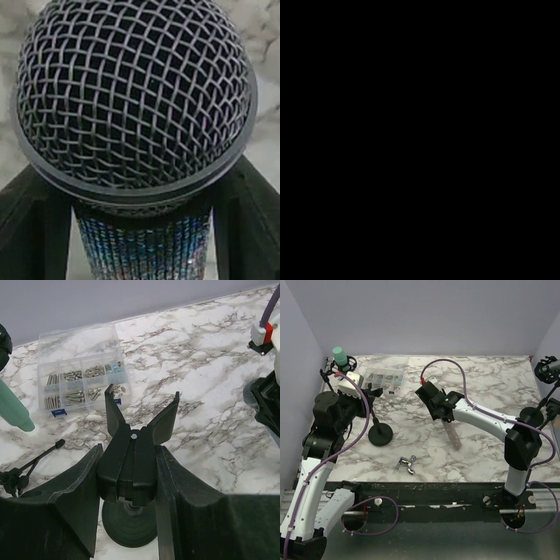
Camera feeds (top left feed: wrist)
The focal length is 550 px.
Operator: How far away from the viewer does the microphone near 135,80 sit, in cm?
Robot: 9.5 centimeters
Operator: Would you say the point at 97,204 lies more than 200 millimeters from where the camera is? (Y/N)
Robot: N
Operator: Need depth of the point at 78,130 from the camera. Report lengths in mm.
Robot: 97 millimeters
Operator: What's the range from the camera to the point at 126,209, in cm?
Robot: 11.0 centimeters
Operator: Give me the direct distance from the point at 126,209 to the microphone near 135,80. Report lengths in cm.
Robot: 2.8 centimeters
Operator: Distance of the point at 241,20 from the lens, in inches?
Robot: 10.6 inches
